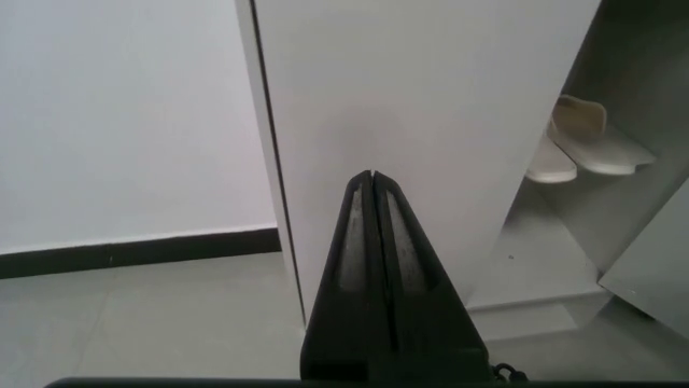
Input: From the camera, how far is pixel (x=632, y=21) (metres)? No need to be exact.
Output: 0.48 m, roughly.
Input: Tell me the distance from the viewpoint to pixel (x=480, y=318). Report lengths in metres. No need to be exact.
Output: 0.65 m or so.
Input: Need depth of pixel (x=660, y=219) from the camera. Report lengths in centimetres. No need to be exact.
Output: Roughly 45 cm from the viewpoint.
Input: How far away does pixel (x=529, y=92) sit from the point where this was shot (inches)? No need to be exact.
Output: That's 11 in.
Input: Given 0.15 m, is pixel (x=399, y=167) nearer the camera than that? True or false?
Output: false
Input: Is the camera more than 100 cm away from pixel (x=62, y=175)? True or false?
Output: false
